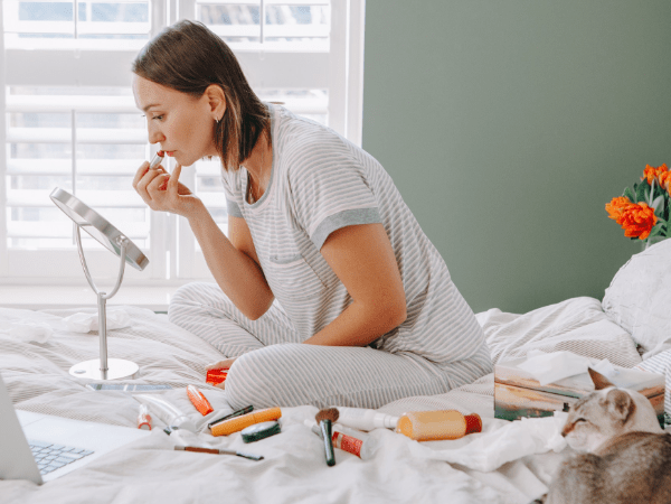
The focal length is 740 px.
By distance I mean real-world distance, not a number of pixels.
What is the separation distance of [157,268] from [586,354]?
4.92 ft

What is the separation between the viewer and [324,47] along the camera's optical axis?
2.38 metres

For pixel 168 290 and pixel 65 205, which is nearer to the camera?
pixel 65 205

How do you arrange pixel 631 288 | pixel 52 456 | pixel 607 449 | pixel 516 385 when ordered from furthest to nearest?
pixel 631 288 > pixel 516 385 > pixel 52 456 > pixel 607 449

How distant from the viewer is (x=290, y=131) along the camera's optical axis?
1.31m

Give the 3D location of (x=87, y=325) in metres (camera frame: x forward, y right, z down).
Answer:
(1.53, -0.52, 0.15)

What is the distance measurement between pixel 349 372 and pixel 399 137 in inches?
49.1

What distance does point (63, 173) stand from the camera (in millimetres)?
2287

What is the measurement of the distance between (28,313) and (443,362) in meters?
0.92

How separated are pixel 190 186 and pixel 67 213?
1134 millimetres

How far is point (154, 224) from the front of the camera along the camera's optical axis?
2.39m

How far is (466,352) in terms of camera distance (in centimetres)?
132

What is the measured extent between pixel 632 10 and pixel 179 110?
5.09 ft

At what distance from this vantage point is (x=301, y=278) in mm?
1341

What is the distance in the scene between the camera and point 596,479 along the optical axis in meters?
0.66

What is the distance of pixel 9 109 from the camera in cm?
230

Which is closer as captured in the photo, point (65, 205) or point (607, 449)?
point (607, 449)

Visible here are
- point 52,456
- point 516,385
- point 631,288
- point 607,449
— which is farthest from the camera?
point 631,288

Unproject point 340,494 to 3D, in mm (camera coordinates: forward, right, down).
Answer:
(758, 5, 246)

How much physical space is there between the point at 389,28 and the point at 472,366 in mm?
1266

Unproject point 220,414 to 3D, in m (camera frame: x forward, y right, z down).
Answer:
(1.05, -0.16, 0.23)

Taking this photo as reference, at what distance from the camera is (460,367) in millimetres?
1314

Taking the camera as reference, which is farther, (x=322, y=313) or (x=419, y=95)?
(x=419, y=95)
